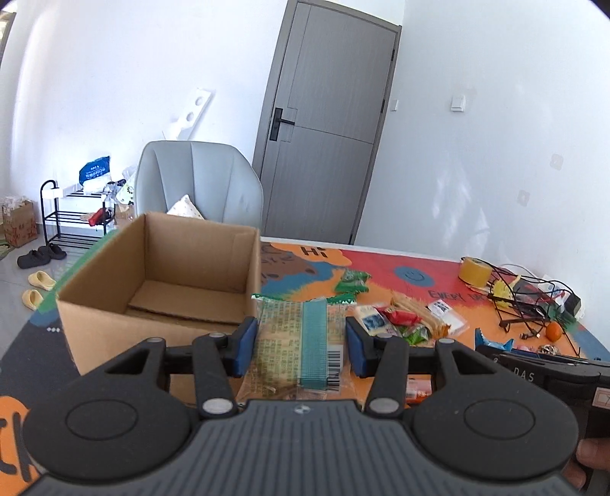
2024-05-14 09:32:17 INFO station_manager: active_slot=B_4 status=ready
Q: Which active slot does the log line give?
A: The log line gives the active slot as B_4.
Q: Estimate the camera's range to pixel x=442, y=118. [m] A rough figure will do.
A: ~1.2 m
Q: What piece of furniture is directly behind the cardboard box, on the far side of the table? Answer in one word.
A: Chair
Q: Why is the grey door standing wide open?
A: It isn't; the door is closed.
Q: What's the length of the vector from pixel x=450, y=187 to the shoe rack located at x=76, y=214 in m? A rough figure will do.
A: ~2.4 m
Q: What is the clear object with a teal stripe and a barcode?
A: It is a clear plastic packet with something tan-coloured inside.
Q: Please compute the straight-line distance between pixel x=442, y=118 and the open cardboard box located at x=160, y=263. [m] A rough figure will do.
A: ~1.5 m
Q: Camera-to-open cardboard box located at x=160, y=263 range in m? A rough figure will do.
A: ~0.3 m
